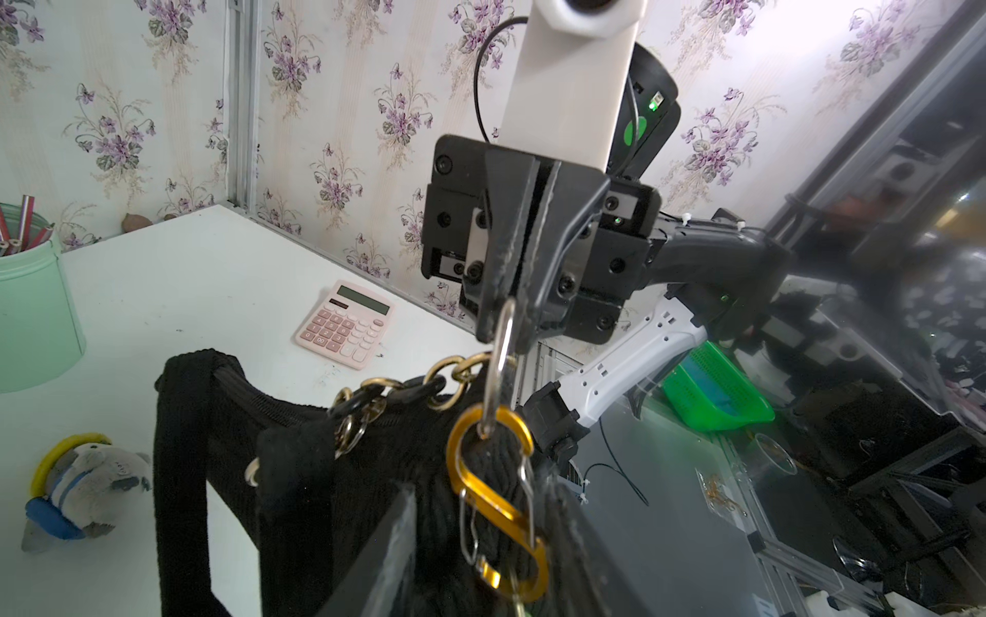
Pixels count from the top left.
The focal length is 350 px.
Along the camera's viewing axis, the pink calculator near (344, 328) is 59 centimeters out.
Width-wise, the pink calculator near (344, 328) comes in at 12 centimeters.
